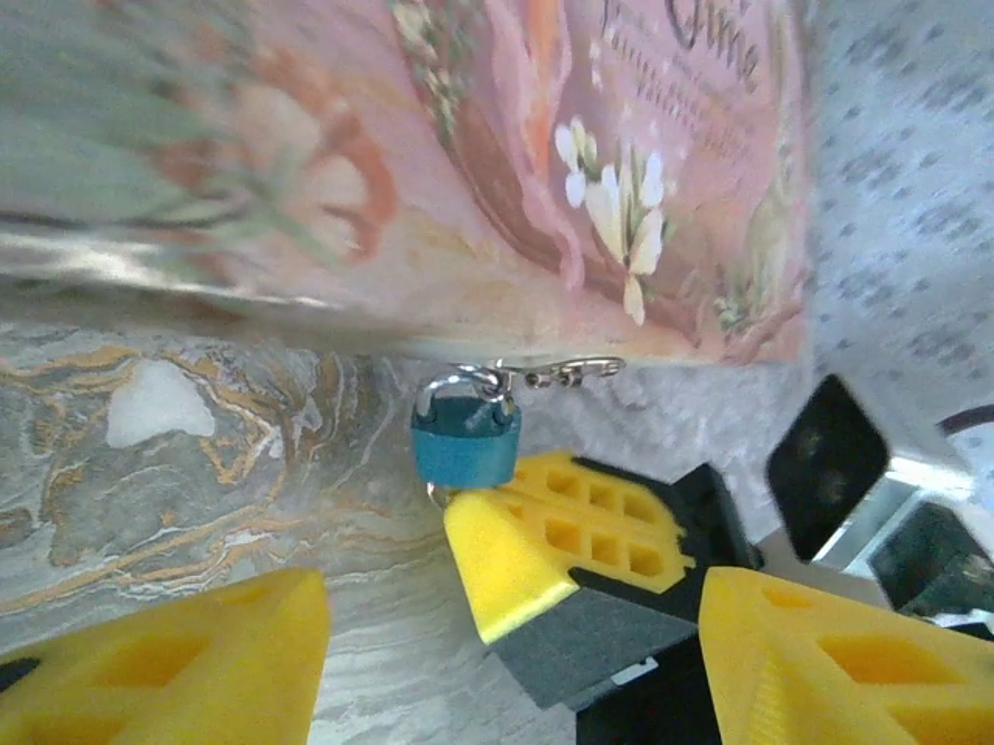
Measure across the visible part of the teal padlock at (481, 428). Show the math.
Real span: about 2.5 cm
Endpoints: (412, 428), (519, 428)
Apparent span = 519 - 412 = 107 px
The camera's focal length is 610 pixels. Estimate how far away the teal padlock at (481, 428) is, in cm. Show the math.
Depth = focal length * real span / apparent span = 610 * 2.5 / 107 = 14.3 cm
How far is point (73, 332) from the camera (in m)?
0.114
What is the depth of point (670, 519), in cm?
18.1
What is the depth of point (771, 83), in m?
0.159
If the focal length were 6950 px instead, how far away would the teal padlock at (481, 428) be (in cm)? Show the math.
Depth = focal length * real span / apparent span = 6950 * 2.5 / 107 = 162.4 cm
